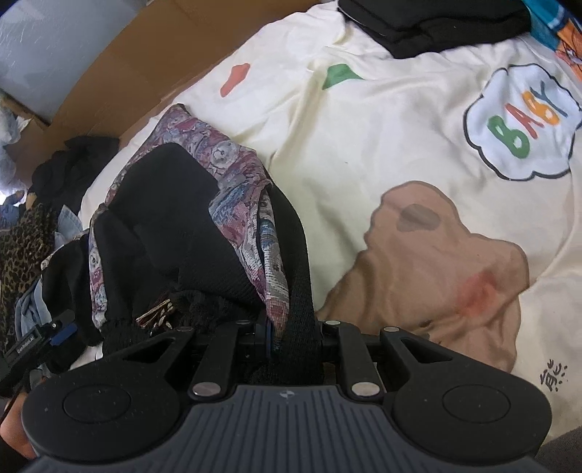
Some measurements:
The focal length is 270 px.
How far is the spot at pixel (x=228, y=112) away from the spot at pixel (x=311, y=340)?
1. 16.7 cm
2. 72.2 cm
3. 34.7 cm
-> 3.
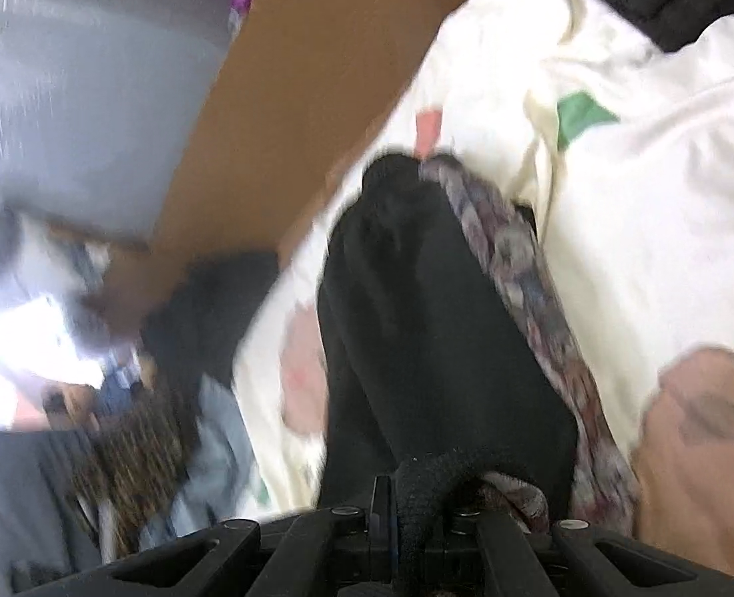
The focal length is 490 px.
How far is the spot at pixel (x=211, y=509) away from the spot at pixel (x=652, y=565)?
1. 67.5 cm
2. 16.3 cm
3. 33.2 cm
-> 1.
